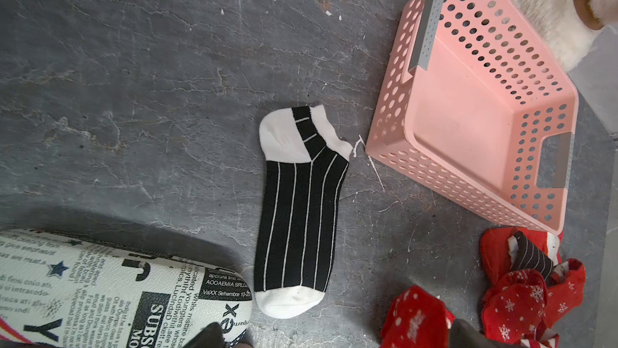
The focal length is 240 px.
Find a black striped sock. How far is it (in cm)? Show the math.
Position in the image: (295, 244)
Opposite edges: (262, 211), (337, 214)
Size in the image = √((337 − 262)² + (214 − 211)²) = 75 px
Actual size ≈ 7.7 cm
Distance = focal length × actual size / size in the image = 240 × 7.7 / 75 = 24.6 cm
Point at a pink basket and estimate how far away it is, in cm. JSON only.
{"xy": [474, 120], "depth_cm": 36.7}
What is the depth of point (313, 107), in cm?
24.6
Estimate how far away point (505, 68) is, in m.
0.348
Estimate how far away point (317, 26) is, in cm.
25.4
